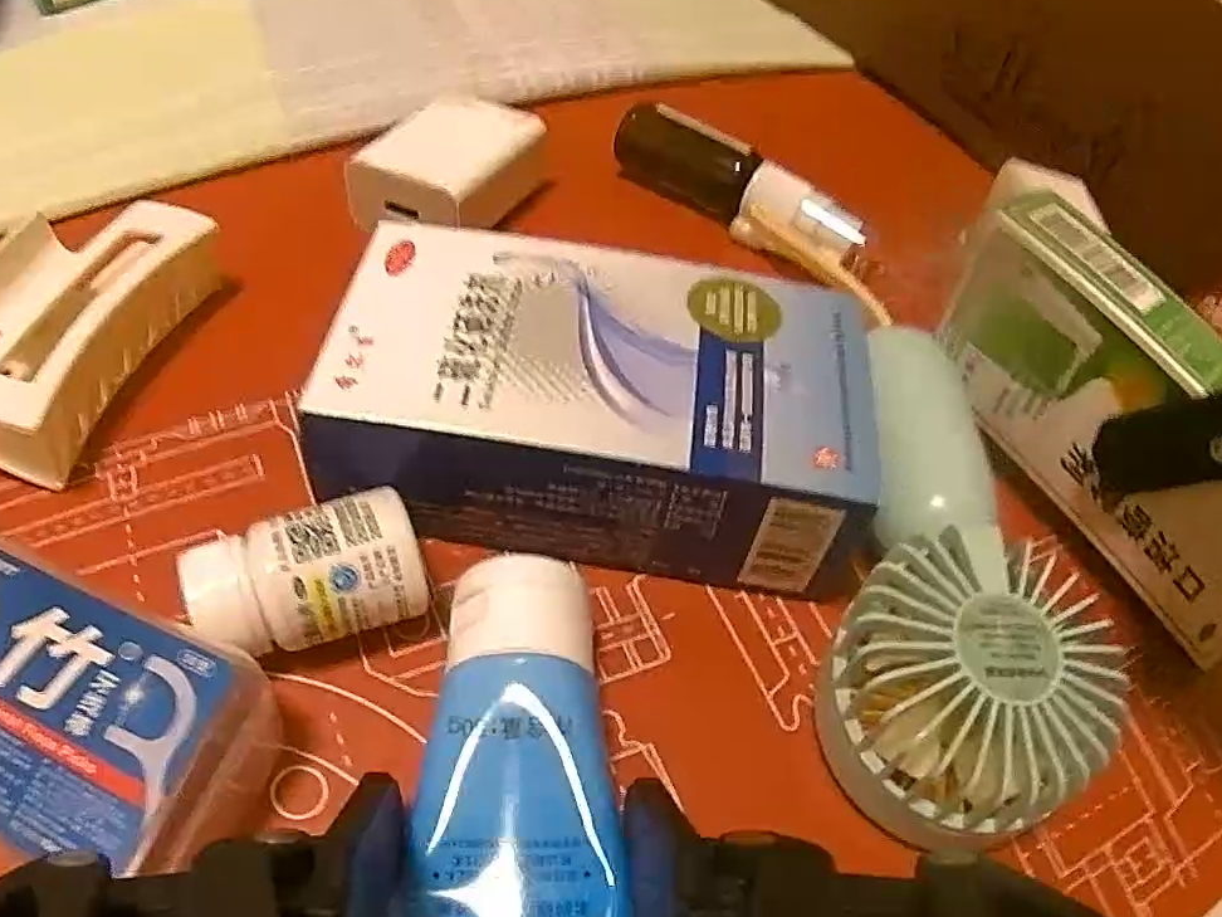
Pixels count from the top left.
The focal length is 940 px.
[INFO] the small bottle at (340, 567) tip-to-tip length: 5 cm
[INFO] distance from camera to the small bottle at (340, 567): 18 cm
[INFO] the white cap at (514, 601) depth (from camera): 17 cm
